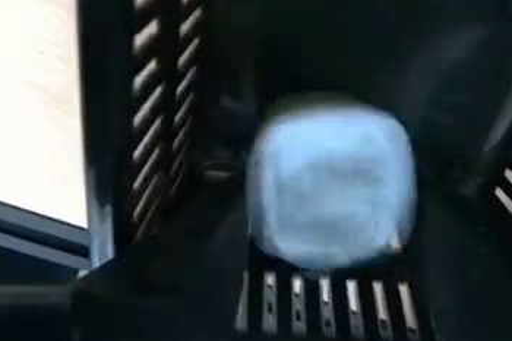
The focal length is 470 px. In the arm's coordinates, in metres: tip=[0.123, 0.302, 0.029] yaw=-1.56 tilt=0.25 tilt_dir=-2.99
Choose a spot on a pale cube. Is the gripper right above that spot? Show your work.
Pale cube: pixel (332, 190)
Where the gripper would land: (326, 192)
Offset right in the image ~ 0.000 m
Offset up in the image ~ 0.009 m
Image right, in the arm's axes = (cos(yaw), sin(yaw)) = (cos(-1.56), sin(-1.56)) = (0.011, -1.000)
Image up, in the arm's axes = (-sin(yaw), cos(yaw)) = (1.000, 0.011)
Move = offset right * image right + offset up * image up = 0.000 * (0.011, -1.000) + 0.009 * (1.000, 0.011) = (0.009, 0.000) m
New position = tip + move = (0.123, 0.302) + (0.009, 0.000) = (0.132, 0.302) m
Length of the move = sqrt(0.009**2 + 0.000**2) = 0.009 m
Lined up (within 0.02 m)? 0.009 < 0.02, so yes
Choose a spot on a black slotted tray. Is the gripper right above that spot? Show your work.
Black slotted tray: pixel (161, 66)
Where the gripper would land: (326, 192)
Offset right in the image ~ -0.034 m
Offset up in the image ~ 0.032 m
Image right, in the arm's axes = (cos(yaw), sin(yaw)) = (cos(-1.56), sin(-1.56)) = (0.011, -1.000)
Image up, in the arm's axes = (-sin(yaw), cos(yaw)) = (1.000, 0.011)
Move = offset right * image right + offset up * image up = -0.034 * (0.011, -1.000) + 0.032 * (1.000, 0.011) = (0.032, 0.034) m
New position = tip + move = (0.123, 0.302) + (0.032, 0.034) = (0.155, 0.336) m
Length of the move = sqrt(0.032**2 + 0.034**2) = 0.047 m
Lined up (within 0.02 m)? 0.047 >= 0.02, so no
